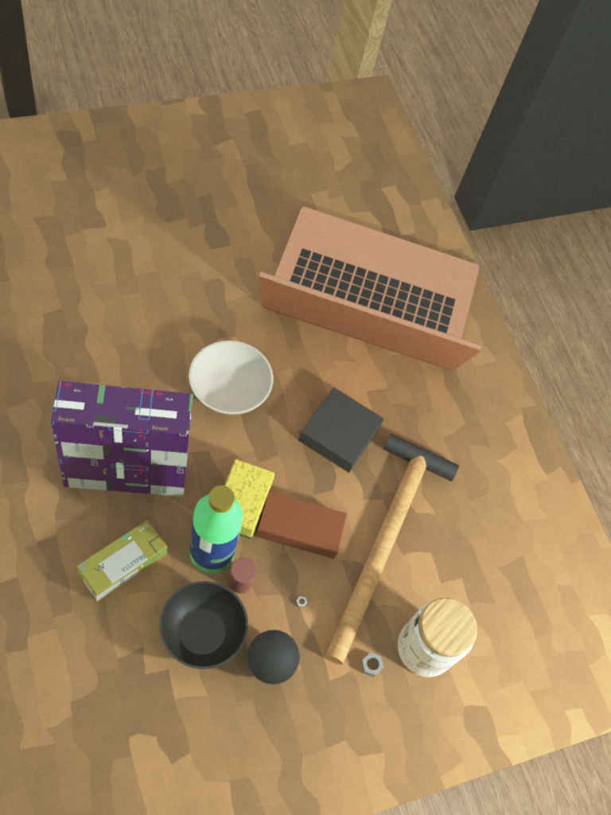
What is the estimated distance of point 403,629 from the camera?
1217 millimetres

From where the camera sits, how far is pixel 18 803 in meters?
1.078

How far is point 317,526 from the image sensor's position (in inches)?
49.80

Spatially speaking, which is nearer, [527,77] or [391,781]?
[391,781]

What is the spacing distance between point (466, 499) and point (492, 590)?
5.40 inches

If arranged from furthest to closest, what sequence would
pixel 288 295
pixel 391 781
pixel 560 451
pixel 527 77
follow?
pixel 527 77, pixel 560 451, pixel 288 295, pixel 391 781

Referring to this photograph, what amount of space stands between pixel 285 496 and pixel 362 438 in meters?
0.147

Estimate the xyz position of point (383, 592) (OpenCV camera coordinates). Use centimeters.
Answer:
(10.7, 25.3, 126.6)

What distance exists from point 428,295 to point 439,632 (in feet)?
1.925

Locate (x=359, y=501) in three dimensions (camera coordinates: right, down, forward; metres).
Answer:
(0.078, 0.134, 1.325)

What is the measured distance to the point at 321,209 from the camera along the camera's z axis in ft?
5.146

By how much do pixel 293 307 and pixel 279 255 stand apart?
163 millimetres

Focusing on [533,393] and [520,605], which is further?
[533,393]

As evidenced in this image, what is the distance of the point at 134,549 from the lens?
1.208 meters

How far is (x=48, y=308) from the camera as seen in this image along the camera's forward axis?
1397 mm

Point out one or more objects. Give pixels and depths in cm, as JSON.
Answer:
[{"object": "laptop", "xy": [375, 285], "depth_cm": 149.5}]

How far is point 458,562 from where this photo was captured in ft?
4.275

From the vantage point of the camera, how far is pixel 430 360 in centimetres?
143.5
